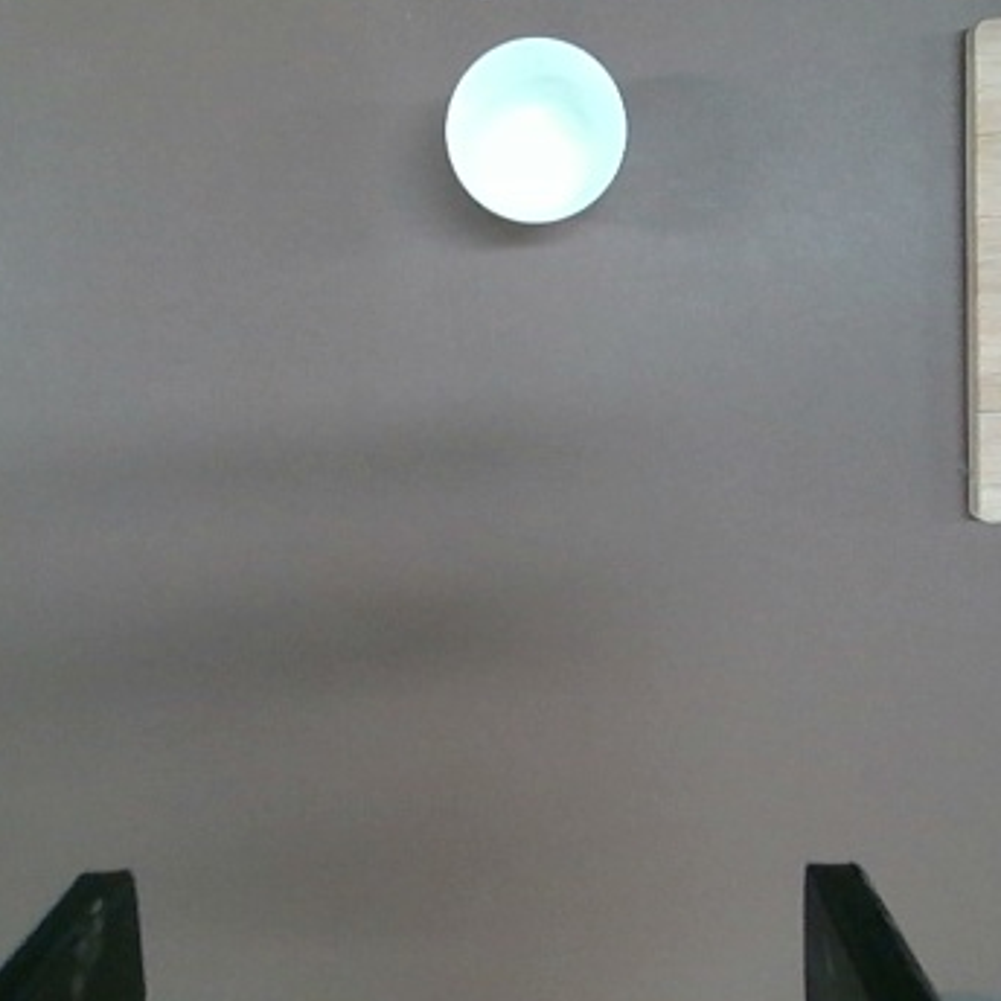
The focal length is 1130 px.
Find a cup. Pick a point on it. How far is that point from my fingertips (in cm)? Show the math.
Where the fingertips would meet: at (471, 883), depth ≈ 16.4 cm
Cup: at (533, 112), depth ≈ 52.6 cm
Ahead = object depth − fingertip depth = 52.6 − 16.4 = 36.2 cm
Right of the fingertips ≈ 0.5 cm
Down from the fingertips ≈ -22.9 cm
Distance = √(ahead² + right² + down²) = √(36.2² + 0.5² + (-22.9)²) = 42.8 cm
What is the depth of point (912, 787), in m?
0.593
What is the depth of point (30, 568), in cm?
60.5
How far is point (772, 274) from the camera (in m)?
0.559
